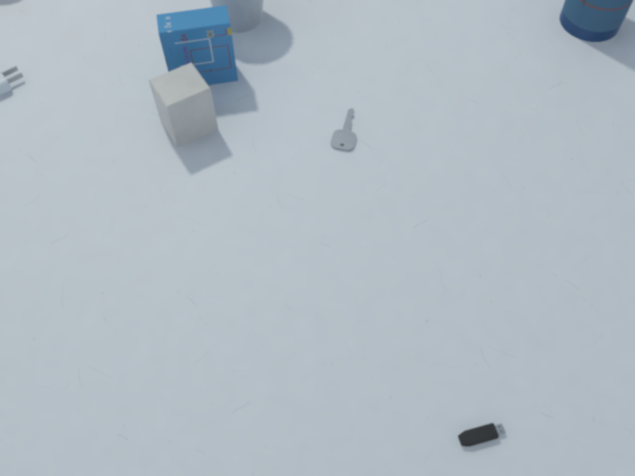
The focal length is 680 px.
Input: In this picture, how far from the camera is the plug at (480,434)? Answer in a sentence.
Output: The camera is 54.1 centimeters from the plug at (480,434).
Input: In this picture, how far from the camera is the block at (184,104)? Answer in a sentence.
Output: The camera is 65.9 centimeters from the block at (184,104).
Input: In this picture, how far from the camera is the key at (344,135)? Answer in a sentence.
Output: The camera is 70.7 centimeters from the key at (344,135).
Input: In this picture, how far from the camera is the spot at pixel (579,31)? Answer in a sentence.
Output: The camera is 77.8 centimeters from the spot at pixel (579,31).
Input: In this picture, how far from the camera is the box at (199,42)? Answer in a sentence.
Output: The camera is 69.5 centimeters from the box at (199,42).
